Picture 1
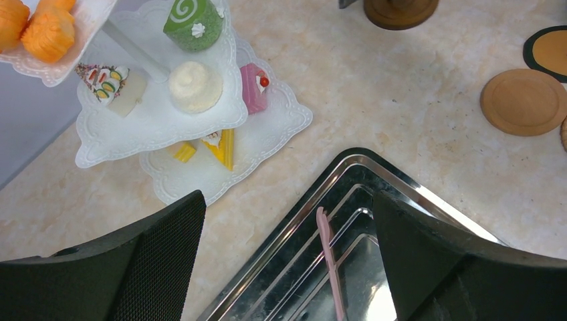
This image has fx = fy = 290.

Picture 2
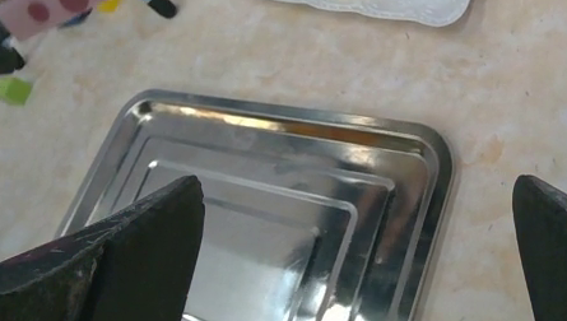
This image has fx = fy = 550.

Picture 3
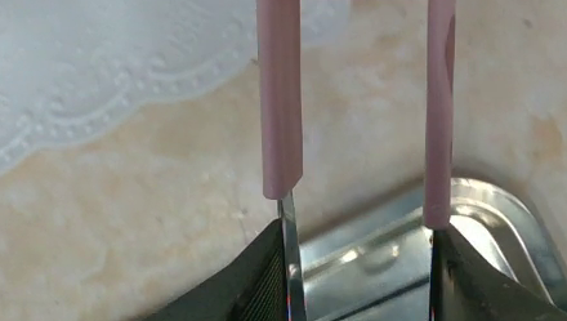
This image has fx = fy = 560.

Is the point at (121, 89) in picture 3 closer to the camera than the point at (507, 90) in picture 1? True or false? True.
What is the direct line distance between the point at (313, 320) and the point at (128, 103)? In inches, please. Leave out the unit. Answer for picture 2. 11.9
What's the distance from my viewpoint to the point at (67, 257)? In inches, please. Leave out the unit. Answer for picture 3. 11.5
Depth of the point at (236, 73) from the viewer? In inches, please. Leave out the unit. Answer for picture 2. 20.2
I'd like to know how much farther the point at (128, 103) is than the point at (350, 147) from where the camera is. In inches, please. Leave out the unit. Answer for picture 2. 6.1
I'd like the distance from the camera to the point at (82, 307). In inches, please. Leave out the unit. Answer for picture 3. 11.7
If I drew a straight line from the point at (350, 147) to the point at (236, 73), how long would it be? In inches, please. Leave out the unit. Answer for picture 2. 6.2
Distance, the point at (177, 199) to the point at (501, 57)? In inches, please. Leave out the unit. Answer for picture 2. 12.1
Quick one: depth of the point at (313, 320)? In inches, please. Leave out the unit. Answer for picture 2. 14.6
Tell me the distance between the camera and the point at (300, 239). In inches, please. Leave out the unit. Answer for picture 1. 14.6
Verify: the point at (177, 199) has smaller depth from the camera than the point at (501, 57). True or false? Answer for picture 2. True.
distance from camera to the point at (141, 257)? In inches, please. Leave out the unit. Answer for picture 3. 11.0
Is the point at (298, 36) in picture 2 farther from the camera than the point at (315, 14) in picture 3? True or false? True.
